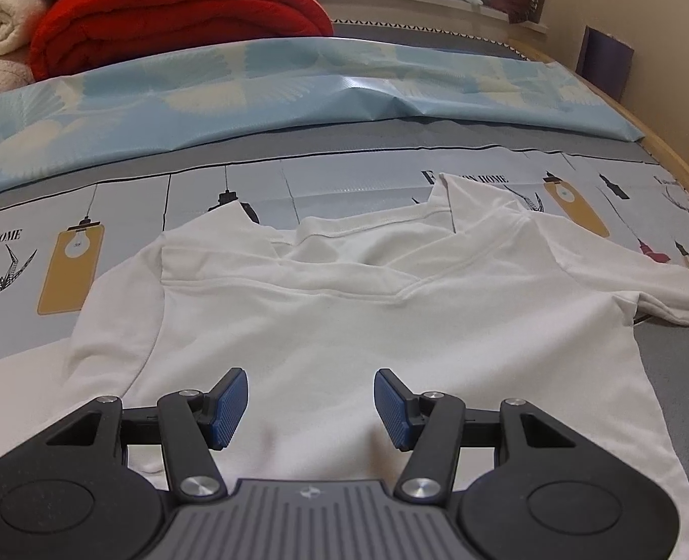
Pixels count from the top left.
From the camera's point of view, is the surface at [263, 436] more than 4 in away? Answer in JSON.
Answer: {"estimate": true}
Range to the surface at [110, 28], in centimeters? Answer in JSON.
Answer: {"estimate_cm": 43.3}
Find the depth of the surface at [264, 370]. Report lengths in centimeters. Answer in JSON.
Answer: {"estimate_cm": 26.0}
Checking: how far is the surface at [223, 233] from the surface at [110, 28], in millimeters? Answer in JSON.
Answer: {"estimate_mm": 472}
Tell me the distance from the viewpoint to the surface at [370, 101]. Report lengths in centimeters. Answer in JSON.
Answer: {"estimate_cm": 51.4}
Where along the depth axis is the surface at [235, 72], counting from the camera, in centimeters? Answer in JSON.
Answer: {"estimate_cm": 54.6}
